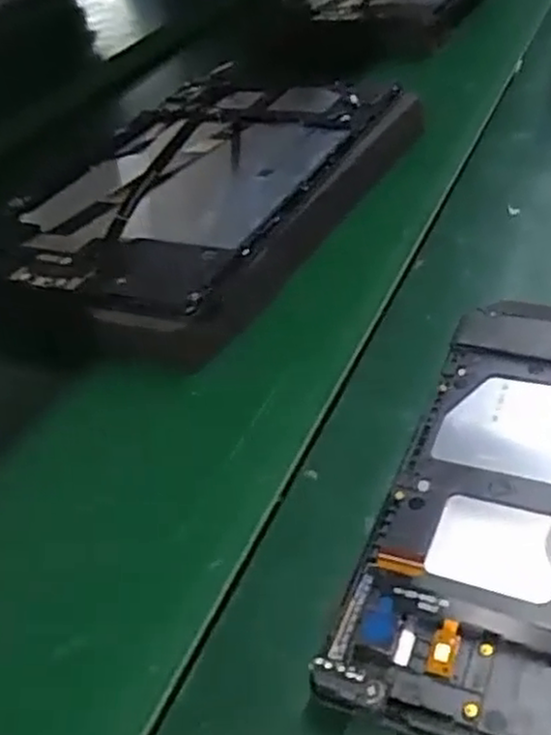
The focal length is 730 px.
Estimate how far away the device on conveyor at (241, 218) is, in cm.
38.0
